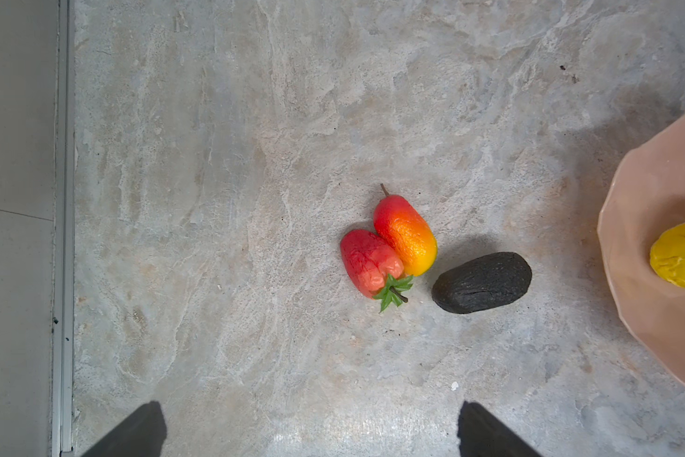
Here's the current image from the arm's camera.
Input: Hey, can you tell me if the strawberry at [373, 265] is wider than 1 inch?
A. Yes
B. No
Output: A
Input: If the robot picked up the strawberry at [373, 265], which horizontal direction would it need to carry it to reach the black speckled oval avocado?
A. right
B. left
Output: A
